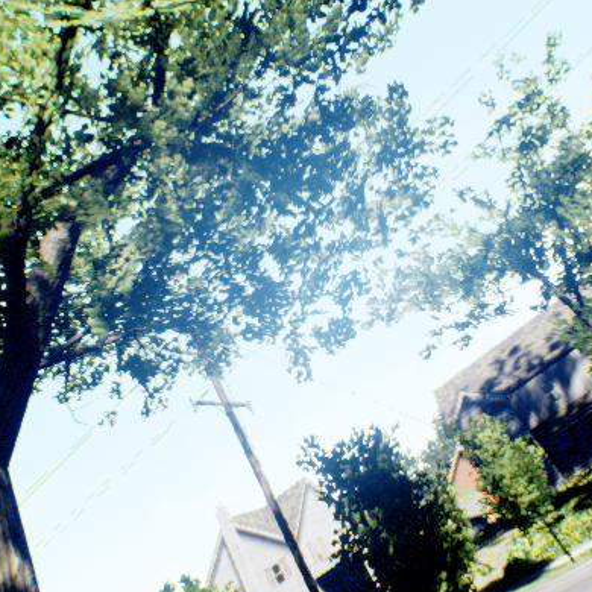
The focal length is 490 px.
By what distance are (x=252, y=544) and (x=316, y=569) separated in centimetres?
621

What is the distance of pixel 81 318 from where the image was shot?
10175mm

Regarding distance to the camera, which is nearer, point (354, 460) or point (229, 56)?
point (229, 56)

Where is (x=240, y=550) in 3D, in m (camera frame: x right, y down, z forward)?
(-4.36, 20.97, 39.65)

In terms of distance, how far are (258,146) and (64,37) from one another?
462 cm

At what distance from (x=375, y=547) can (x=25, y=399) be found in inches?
294

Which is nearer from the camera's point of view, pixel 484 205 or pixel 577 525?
pixel 577 525

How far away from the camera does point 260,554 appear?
129 feet

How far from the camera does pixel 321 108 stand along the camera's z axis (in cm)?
435

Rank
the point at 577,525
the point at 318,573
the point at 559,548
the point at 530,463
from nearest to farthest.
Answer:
the point at 530,463
the point at 559,548
the point at 577,525
the point at 318,573

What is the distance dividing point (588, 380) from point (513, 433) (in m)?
6.32

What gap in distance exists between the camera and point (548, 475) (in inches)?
1224

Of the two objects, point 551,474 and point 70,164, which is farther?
point 551,474

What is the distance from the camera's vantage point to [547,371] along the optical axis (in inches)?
1321

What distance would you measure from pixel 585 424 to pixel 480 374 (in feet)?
29.8

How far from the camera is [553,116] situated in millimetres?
21316

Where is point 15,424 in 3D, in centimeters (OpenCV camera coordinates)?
(-223, 105, 409)

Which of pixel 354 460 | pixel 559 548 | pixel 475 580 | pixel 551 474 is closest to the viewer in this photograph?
pixel 354 460

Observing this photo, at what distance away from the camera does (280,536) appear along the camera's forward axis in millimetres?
38143

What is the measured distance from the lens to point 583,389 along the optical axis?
32.0 meters

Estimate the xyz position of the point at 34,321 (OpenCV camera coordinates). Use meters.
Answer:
(-2.30, 0.24, 4.54)

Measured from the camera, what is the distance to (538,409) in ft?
109

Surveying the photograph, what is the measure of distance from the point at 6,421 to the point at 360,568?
785 centimetres
